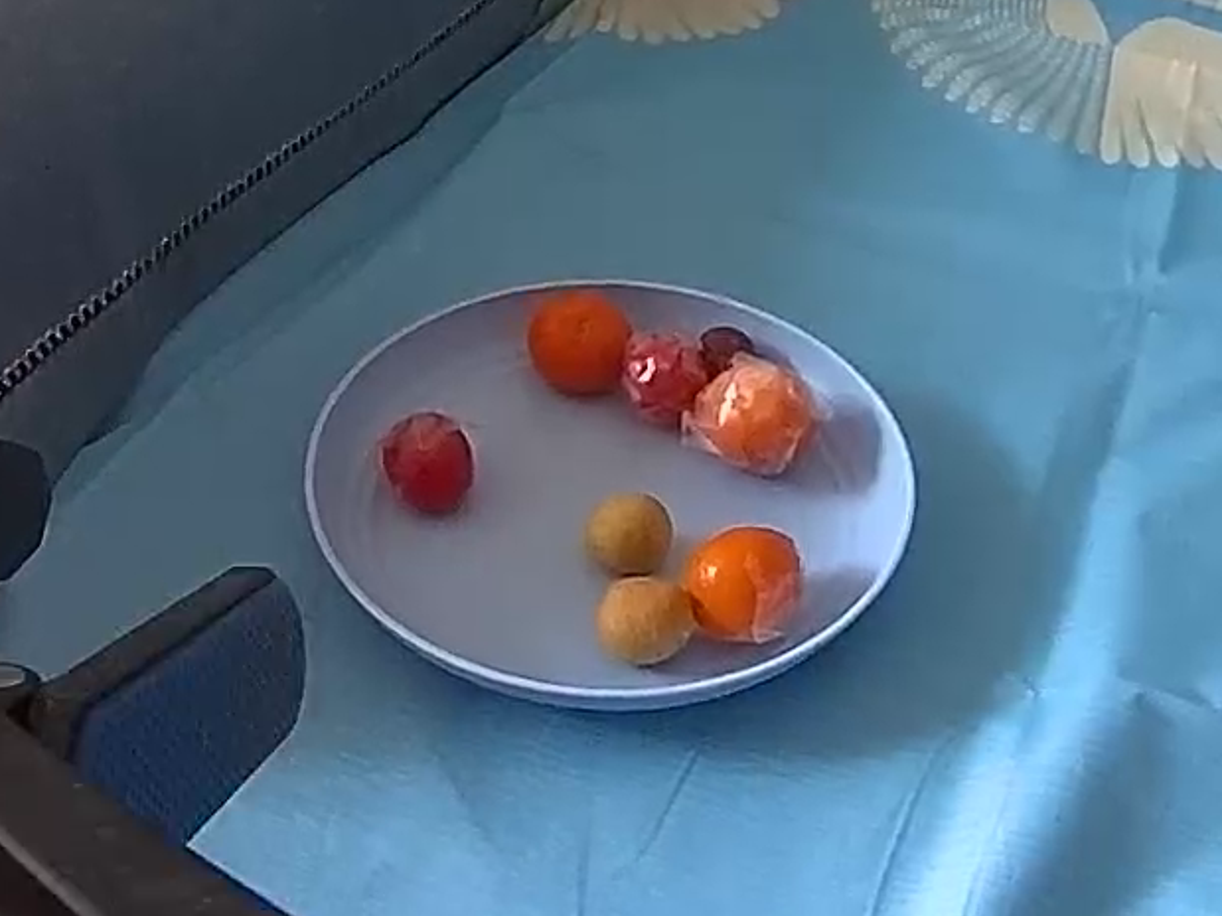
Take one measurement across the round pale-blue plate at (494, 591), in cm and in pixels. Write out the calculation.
Physical size ≈ 19.6 cm
Opposite edges: (306, 496), (913, 496)
Size in the image = 913 - 306 = 607 px
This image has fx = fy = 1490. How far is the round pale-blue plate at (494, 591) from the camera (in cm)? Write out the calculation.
Distance = focal length × physical size / size in the image = 1490 × 19.6 / 607 = 48.1 cm
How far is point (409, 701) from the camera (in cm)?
41.4
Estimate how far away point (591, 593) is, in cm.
45.4
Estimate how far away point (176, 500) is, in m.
0.45
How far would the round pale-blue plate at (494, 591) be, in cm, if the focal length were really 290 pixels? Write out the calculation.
Distance = focal length × physical size / size in the image = 290 × 19.6 / 607 = 9.4 cm
